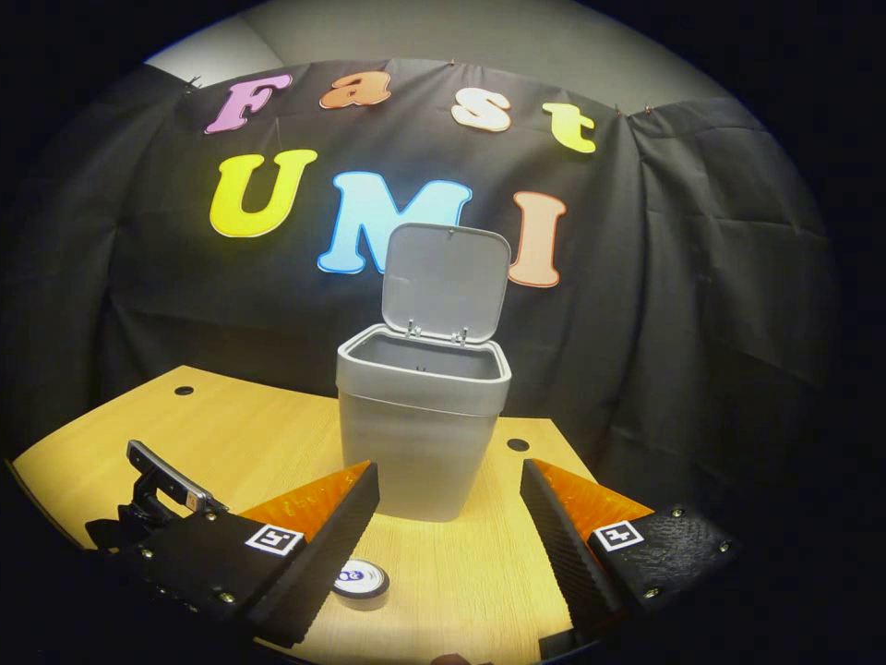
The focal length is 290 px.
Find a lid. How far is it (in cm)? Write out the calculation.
Pixel: (444, 259)
Edge pixels: (385, 273), (504, 290)
Span in pixels = sqrt((504 - 385)^2 + (290 - 273)^2) = 120 px
Physical span: about 19.4 cm
Distance = focal length * physical span / span in pixels = 290 * 19.4 / 120 = 46.9 cm
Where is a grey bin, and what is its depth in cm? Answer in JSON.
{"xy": [424, 375], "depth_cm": 29.2}
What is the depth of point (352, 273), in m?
0.67
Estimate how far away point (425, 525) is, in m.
0.35
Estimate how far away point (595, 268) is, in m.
0.76
